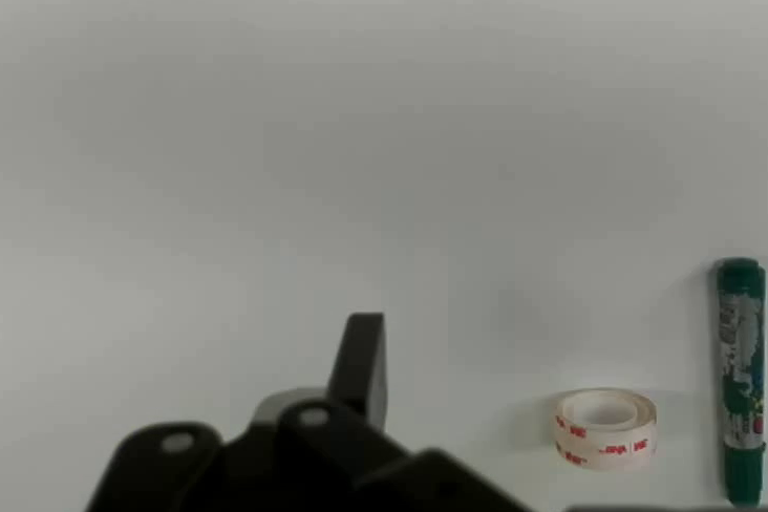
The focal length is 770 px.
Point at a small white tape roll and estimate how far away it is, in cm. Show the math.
Position in the image: (605, 431)
Opposite edges: (552, 429), (656, 429)
Span in the image = 656 - 552 = 104 px
Real span ≈ 4.3 cm
Distance = focal length · real span / span in the image = 770 · 4.3 / 104 = 31.8 cm
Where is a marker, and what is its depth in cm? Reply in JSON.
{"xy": [742, 374], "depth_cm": 33.5}
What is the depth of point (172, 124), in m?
0.325
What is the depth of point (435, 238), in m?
0.337
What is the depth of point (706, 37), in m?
0.313
